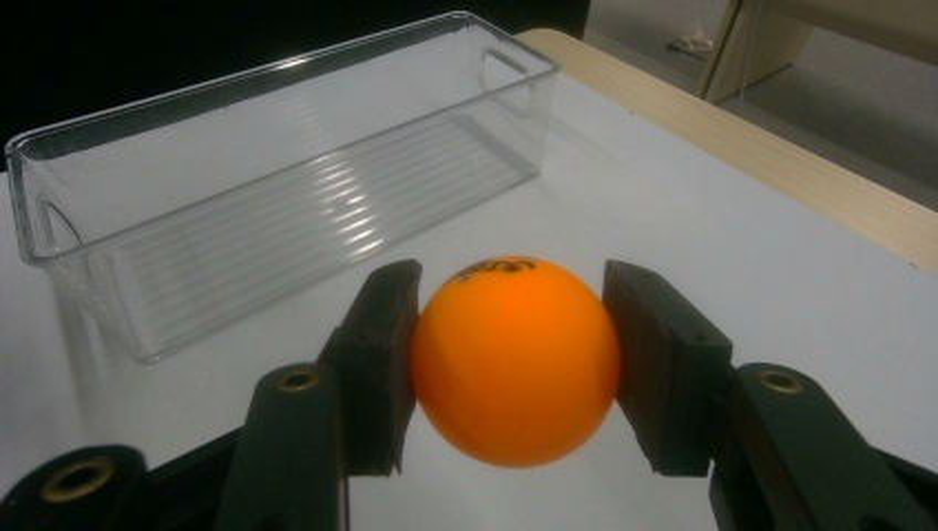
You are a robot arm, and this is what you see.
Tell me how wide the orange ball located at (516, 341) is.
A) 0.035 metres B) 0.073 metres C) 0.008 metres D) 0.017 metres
A
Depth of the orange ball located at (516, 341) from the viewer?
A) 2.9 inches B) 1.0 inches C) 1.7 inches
A
